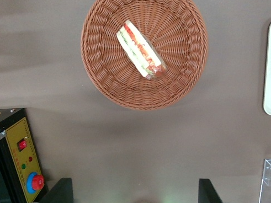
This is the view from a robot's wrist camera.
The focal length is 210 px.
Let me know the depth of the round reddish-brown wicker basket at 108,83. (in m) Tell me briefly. About 0.55 meters from the camera.
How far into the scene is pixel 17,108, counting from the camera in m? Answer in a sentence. Pixel 17,108 sits about 0.61 meters away.
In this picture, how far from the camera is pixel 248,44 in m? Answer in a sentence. That's 0.53 meters.
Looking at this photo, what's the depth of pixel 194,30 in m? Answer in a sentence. It's roughly 0.50 meters from the lens.
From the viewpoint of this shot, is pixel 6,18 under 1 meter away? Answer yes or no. yes
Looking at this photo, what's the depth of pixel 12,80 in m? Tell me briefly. Around 0.60 meters.
